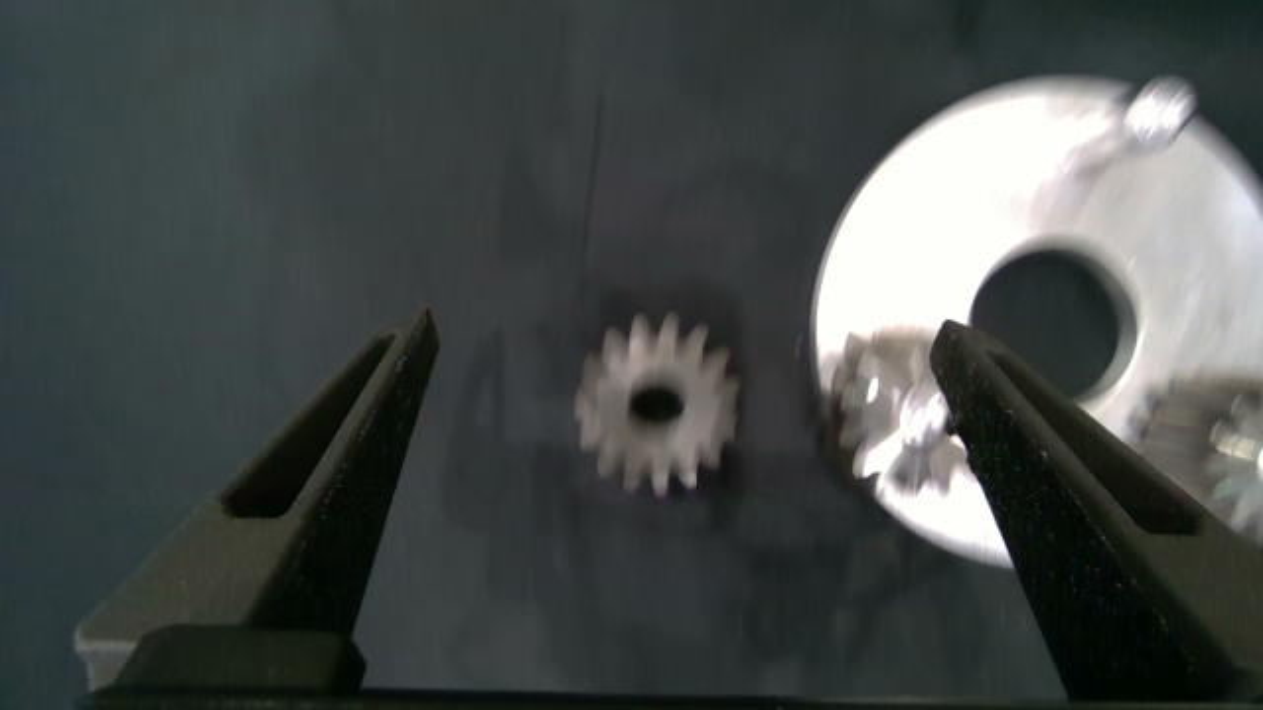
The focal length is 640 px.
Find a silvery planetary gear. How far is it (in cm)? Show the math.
Pixel: (652, 444)
Endpoints: (577, 405), (735, 405)
Size in the image = 735 - 577 = 158 px
Real size ≈ 4.1 cm
Depth = focal length * real size / size in the image = 640 * 4.1 / 158 = 16.6 cm
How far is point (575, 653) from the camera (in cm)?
19.7
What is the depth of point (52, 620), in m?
0.192
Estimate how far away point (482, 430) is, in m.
0.191
